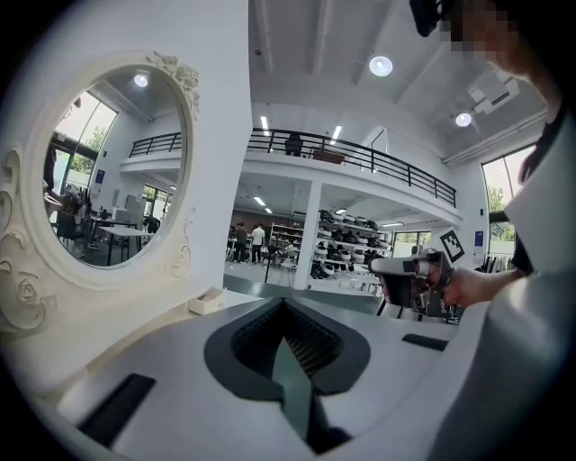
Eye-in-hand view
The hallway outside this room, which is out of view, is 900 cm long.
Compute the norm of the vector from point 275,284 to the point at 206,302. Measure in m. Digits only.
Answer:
2.78
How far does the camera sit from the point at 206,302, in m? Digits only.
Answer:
0.41
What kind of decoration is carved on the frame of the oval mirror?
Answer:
Flowers and scrolls
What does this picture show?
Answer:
A wide-angle view from a gripper inside a bright, two-level workspace, with an ornate oval mirror on the left, shelves and people in the background, and a person holding a device on the right.
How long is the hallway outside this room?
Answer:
900 cm
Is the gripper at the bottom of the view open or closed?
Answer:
The gripper looks closed.
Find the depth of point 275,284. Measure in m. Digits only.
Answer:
3.01
